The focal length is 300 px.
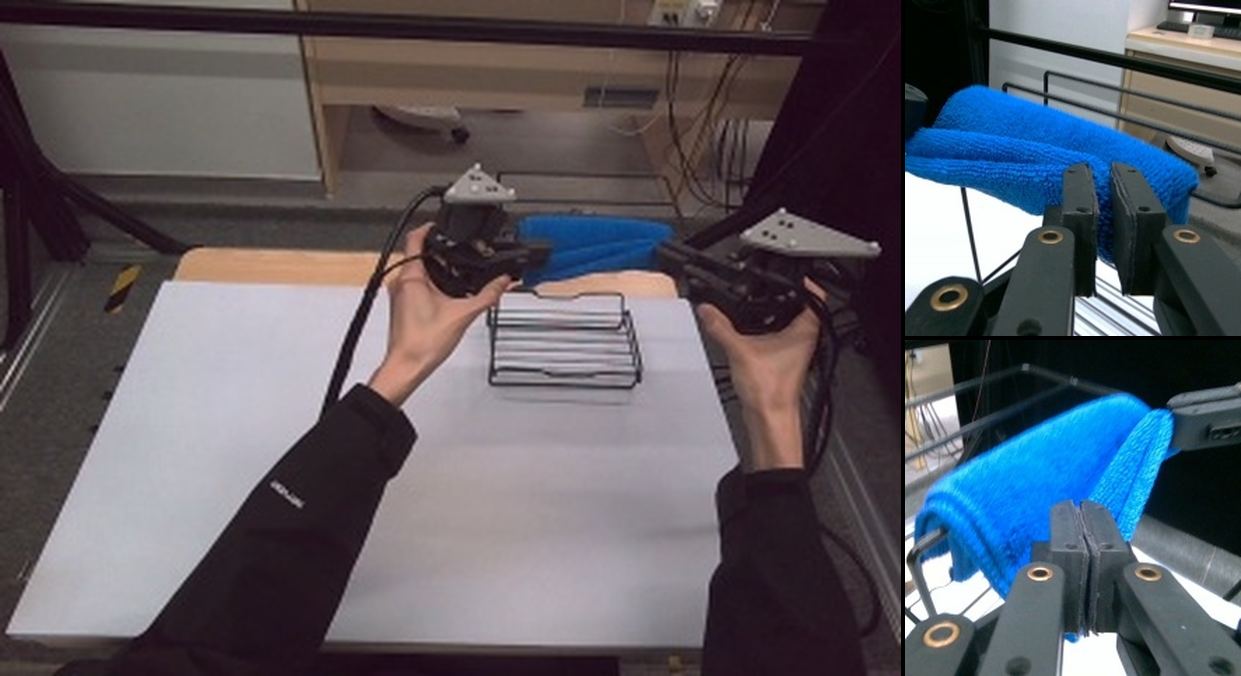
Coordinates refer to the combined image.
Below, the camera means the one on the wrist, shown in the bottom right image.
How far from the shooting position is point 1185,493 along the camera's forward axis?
1.320 m

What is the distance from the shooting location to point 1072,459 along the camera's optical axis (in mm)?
154

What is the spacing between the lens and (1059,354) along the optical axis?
1.193 meters

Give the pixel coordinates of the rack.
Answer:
[909, 404]

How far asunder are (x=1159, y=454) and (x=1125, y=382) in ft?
3.422

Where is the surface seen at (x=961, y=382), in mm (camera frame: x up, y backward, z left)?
(525, -1231, 468)

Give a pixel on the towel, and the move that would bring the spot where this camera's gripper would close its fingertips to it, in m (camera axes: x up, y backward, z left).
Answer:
(1042,472), offset (0.024, -0.028, 0.013)

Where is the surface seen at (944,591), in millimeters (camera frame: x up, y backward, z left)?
(-108, -379, 166)

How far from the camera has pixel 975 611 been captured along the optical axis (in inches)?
14.41

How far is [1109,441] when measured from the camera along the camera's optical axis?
17.2 centimetres

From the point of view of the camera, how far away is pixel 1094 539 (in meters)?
0.081

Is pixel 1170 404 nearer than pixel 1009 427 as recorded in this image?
Yes

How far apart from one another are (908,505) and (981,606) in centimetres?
117.5

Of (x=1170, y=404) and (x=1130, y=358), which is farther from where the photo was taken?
(x=1130, y=358)

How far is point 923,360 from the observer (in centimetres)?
129.8

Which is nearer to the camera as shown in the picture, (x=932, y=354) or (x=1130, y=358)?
(x=1130, y=358)

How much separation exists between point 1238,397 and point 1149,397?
97.7 cm

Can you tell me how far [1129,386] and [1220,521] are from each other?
66.6 cm

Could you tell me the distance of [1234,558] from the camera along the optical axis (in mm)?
1417
